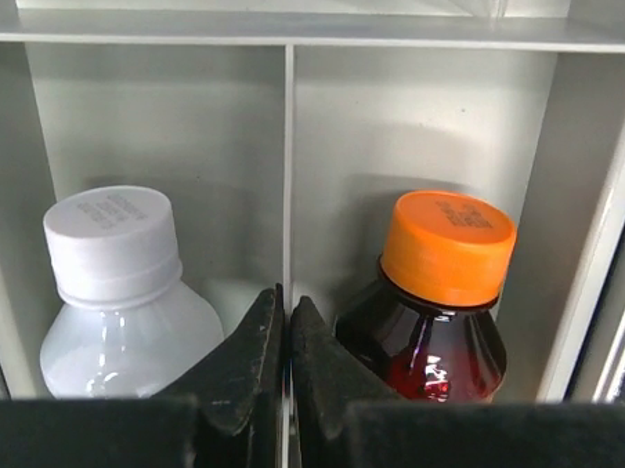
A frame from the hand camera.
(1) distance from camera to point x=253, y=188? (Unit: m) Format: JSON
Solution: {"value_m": 0.190}
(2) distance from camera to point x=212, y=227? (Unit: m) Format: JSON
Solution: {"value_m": 0.197}
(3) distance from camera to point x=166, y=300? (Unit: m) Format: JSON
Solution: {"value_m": 0.155}
